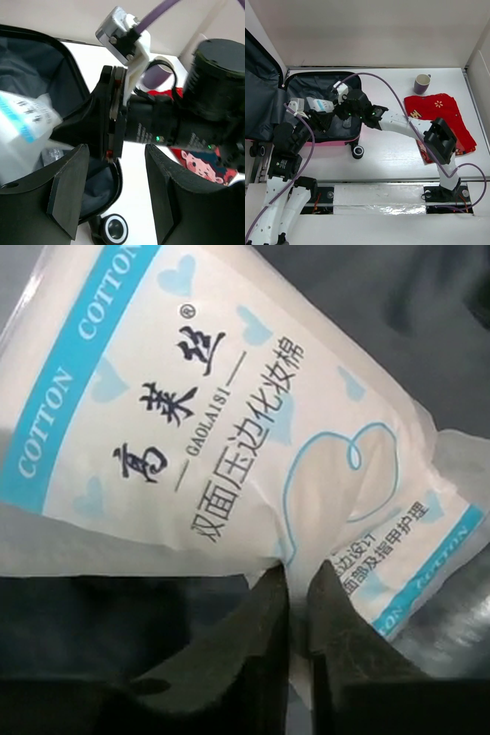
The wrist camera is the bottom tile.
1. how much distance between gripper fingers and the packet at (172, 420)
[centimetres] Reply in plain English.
About 5.2 cm straight-line.
